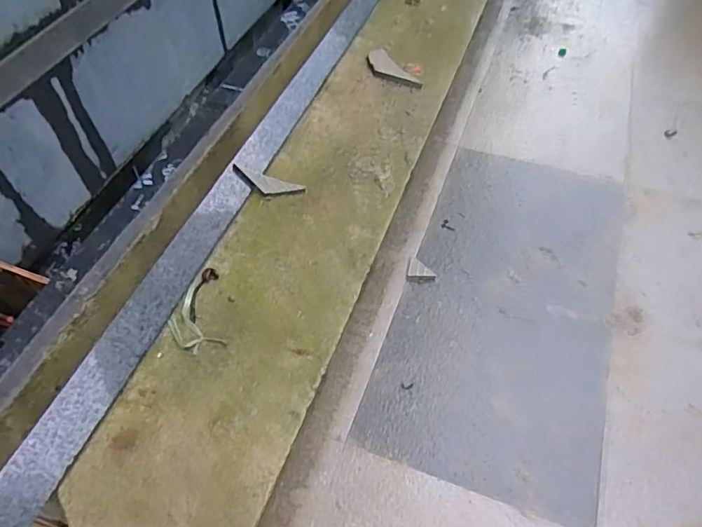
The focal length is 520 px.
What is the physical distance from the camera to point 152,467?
0.924 meters

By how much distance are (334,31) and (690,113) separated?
4.651 ft

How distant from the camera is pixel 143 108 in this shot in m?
1.710

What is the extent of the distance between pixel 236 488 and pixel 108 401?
29.9cm

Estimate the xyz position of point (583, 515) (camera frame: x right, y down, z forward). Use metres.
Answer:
(0.523, 0.567, 1.176)

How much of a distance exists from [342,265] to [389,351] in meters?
0.367

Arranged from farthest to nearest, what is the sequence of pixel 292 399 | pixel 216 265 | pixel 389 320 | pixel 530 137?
pixel 530 137 > pixel 389 320 > pixel 216 265 > pixel 292 399

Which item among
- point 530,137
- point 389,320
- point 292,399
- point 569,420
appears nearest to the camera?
point 292,399

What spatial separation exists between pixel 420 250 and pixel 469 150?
512 millimetres

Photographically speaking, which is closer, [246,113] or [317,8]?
[246,113]

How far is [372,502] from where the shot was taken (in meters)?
1.193

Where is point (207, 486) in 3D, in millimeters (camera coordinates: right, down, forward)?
(-249, 385, 903)

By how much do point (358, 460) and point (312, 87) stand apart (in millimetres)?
1025

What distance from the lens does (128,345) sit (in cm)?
102.3

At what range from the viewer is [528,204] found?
1.725 meters

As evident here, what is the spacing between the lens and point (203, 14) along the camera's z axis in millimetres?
1774

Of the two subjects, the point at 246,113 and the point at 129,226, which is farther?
the point at 246,113

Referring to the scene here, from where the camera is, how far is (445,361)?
4.610 feet

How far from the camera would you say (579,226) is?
168.3 centimetres

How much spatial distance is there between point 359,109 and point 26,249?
3.206 feet

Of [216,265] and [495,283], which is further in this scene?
[495,283]

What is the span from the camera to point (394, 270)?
158.1 cm

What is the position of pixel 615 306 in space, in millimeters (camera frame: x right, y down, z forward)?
(759, 124, 1501)
